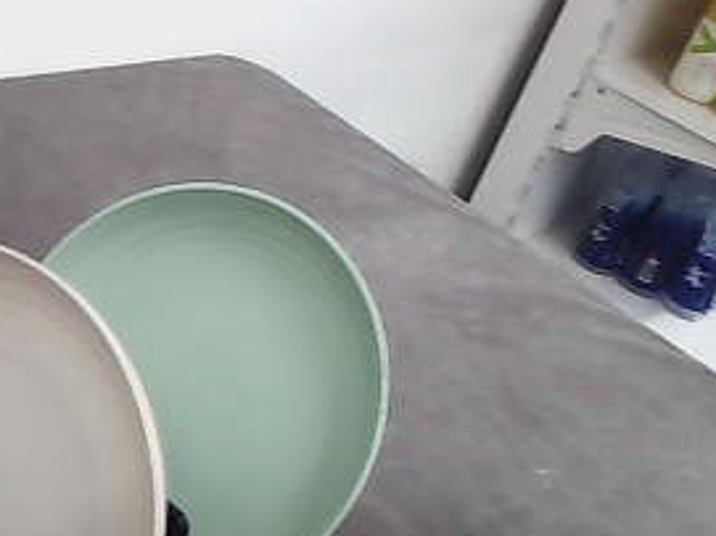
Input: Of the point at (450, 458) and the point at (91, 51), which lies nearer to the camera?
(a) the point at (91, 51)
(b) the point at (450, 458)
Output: (b) the point at (450, 458)
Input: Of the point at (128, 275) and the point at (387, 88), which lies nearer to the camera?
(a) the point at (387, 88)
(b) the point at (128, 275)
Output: (b) the point at (128, 275)
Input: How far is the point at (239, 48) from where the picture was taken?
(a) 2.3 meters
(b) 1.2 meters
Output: (b) 1.2 meters
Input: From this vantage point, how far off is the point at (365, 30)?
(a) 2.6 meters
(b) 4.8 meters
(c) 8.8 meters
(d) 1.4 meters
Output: (d) 1.4 meters
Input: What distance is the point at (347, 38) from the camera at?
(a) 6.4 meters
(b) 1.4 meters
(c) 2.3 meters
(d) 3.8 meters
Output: (b) 1.4 meters
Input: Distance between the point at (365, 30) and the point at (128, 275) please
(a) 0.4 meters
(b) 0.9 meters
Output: (b) 0.9 meters
